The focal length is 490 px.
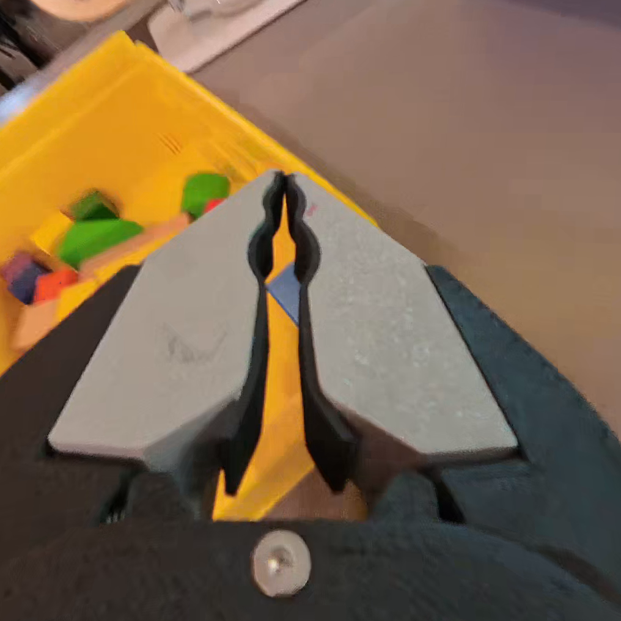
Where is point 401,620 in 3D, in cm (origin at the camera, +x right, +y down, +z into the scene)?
(0.8, 2.8, 5.3)

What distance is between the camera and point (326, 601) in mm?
54

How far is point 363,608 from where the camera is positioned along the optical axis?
5.3 centimetres

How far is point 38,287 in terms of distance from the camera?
0.339 m

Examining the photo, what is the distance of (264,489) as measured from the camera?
214mm

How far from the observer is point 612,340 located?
226 millimetres

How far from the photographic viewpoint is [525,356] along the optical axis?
0.269 ft

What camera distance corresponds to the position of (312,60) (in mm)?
385

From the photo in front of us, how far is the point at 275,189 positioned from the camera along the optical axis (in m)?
0.119

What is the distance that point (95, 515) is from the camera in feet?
0.202
